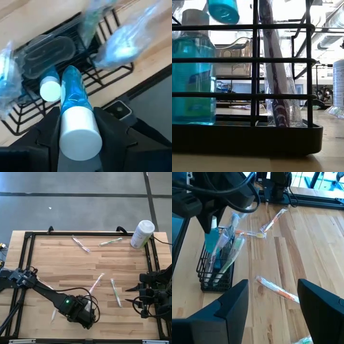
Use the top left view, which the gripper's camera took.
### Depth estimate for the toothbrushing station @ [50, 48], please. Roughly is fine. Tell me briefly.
It's roughly 155 millimetres from the lens.

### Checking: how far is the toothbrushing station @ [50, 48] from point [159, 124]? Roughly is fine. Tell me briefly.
About 1665 millimetres, straight-line.

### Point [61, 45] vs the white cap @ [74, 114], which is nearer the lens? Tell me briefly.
The white cap @ [74, 114], by the look of it.

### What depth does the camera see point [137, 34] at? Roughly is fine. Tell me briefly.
About 78 millimetres from the camera.

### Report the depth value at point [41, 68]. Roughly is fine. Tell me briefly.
I'd estimate 160 millimetres.

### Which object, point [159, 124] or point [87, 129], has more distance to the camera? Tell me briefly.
That would be point [159, 124].

